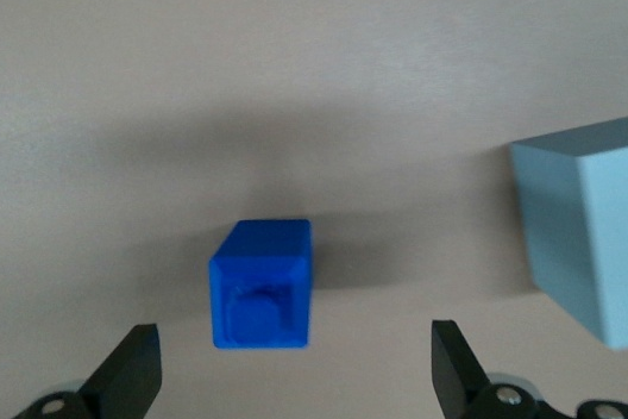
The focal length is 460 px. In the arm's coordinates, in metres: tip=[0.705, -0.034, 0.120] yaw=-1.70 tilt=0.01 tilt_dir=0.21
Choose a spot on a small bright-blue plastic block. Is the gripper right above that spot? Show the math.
Small bright-blue plastic block: at (261, 267)
Where the gripper would land: (308, 264)
Error right in the picture ≈ -0.020 m
Error up in the picture ≈ 0.000 m
Picture right, in the arm's axes = (cos(yaw), sin(yaw)) = (cos(-1.70), sin(-1.70)) = (-0.129, -0.992)
Picture up, in the arm's axes = (-sin(yaw), cos(yaw)) = (0.992, -0.129)
Move = error right * picture right + error up * picture up = -0.020 * (-0.129, -0.992) + 0.000 * (0.992, -0.129) = (0.003, 0.020) m
Goal = tip + move = (0.705, -0.034) + (0.003, 0.020) = (0.708, -0.014) m
Length of the move = sqrt(0.003^2 + 0.020^2) = 0.02022 m
Lined up (within 0.02 m)? 0.02022 >= 0.02, so no
